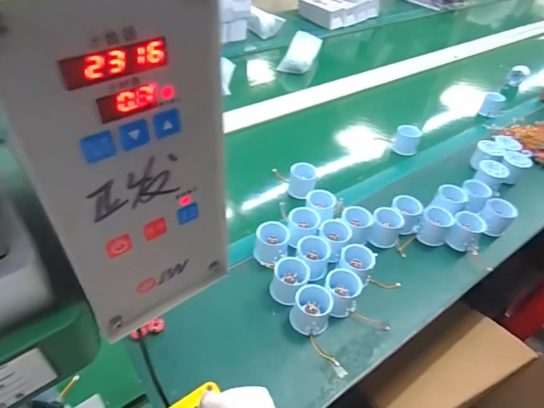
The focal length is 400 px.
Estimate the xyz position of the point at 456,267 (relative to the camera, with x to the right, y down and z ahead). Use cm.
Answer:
(32.2, 11.0, 69.3)

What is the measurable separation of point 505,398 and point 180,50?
1296 mm

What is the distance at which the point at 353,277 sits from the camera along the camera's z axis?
1.961 feet

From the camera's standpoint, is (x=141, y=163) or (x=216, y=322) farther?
(x=216, y=322)

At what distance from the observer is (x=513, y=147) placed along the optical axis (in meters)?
0.926

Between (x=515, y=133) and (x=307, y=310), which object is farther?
(x=515, y=133)

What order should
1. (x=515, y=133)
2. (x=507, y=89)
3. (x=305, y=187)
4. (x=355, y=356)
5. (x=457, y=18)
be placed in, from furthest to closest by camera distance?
(x=457, y=18) > (x=507, y=89) > (x=515, y=133) > (x=305, y=187) > (x=355, y=356)

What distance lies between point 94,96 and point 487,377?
0.986 meters

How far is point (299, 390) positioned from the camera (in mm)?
520

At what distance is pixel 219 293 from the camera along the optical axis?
614 mm

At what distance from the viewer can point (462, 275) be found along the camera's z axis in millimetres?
676

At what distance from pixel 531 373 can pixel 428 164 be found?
59.3cm

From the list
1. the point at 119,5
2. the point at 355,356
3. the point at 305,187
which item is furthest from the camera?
the point at 305,187

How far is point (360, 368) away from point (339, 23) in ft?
4.781

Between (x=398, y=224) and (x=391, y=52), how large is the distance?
5.437ft

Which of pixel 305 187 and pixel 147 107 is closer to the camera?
pixel 147 107

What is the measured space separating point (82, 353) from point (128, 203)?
0.090 m

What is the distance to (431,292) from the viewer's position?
64.5 cm

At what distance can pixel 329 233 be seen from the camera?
0.672 meters

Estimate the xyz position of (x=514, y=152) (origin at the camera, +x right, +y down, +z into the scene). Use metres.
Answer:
(0.545, -0.116, 0.892)

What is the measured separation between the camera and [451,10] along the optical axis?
2.079m

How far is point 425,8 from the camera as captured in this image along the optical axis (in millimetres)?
2007

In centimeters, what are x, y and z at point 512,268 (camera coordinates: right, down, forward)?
(85.5, 22.8, 141.3)
